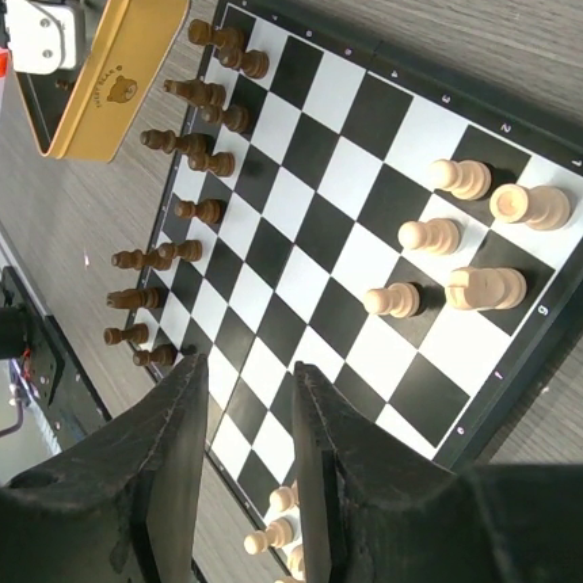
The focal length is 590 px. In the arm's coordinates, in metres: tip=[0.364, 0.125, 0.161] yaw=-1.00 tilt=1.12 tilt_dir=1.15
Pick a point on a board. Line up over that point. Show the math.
Board: pixel (364, 111)
Spot straight below the gripper: (498, 342)
Error right in the image ≈ -0.069 m
Error up in the image ≈ 0.107 m
Image right, in the arm's axes = (cos(yaw), sin(yaw)) = (cos(-1.00), sin(-1.00)) = (0.540, -0.841)
Image up, in the arm's axes = (-sin(yaw), cos(yaw)) = (0.841, 0.540)
Move = error right × image right + error up × image up = -0.069 × (0.540, -0.841) + 0.107 × (0.841, 0.540) = (0.053, 0.116) m
New position = tip + move = (0.364, 0.125) + (0.053, 0.116) = (0.417, 0.241) m
Length of the move = √(0.053² + 0.116²) = 0.128 m
Already lined up (within 0.02 m)? 0.128 ≥ 0.02, so no
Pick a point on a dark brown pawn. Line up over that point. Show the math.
Dark brown pawn: pixel (236, 60)
Spot straight below the gripper: (498, 342)
Error right in the image ≈ -0.142 m
Error up in the image ≈ 0.148 m
Image right, in the arm's axes = (cos(yaw), sin(yaw)) = (cos(-1.00), sin(-1.00)) = (0.540, -0.841)
Image up, in the arm's axes = (-sin(yaw), cos(yaw)) = (0.841, 0.540)
Move = error right × image right + error up × image up = -0.142 × (0.540, -0.841) + 0.148 × (0.841, 0.540) = (0.048, 0.199) m
New position = tip + move = (0.364, 0.125) + (0.048, 0.199) = (0.412, 0.324) m
Length of the move = √(0.048² + 0.199²) = 0.205 m
Already lined up (within 0.02 m)? 0.205 ≥ 0.02, so no
